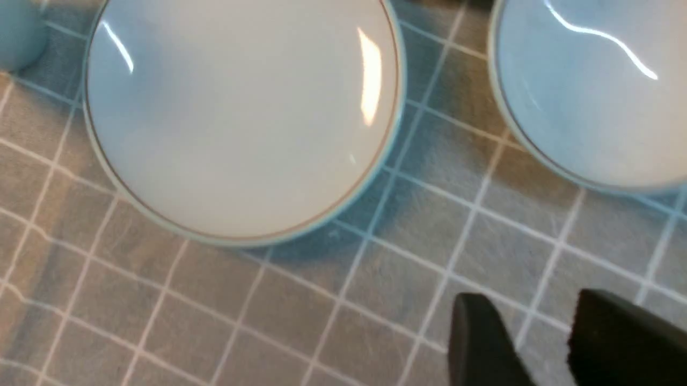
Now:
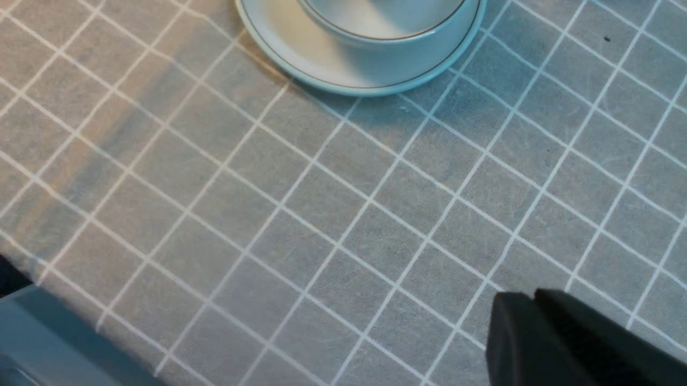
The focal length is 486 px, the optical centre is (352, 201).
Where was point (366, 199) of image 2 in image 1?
[309, 362]
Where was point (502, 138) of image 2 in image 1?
[466, 250]
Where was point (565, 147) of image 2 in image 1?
[554, 245]
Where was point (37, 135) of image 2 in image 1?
out of view
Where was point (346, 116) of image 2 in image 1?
[267, 258]
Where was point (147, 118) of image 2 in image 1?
[45, 312]
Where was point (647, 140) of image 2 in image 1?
[672, 211]
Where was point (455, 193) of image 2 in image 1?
[417, 335]
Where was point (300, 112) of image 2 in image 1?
[211, 267]
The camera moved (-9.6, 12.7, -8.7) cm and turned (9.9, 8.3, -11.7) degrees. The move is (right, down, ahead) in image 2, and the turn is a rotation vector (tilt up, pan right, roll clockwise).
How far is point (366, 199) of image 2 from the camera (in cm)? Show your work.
Match in image 1: (309, 362)
Lens distortion: small
With the camera's turn undone = (309, 362) rotated by (-9.9, -8.3, 11.7) degrees = (186, 447)
Parallax in y = 447 - 199 = 248 px
Pixels from centre = 447 - 201 = 246 px
Depth = (focal length * move down - pixels from centre * move ahead) / parallax = (486 * 12.7 - 246 * (-8.7)) / 248 = (6172.2 - (-2140.2)) / 248 = 8312.4 / 248 = 33.5 cm
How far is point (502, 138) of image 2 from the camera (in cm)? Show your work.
Match in image 1: (466, 250)
Lens distortion: small
With the camera's turn undone = (466, 250) rotated by (-9.9, -8.3, 11.7) degrees = (376, 350)
Parallax in y = 350 - 138 = 212 px
Pixels from centre = 350 - 201 = 149 px
Depth = (focal length * move down - pixels from centre * move ahead) / parallax = (486 * 12.7 - 149 * (-8.7)) / 212 = (6172.2 - (-1296.3)) / 212 = 7468.5 / 212 = 35.2 cm
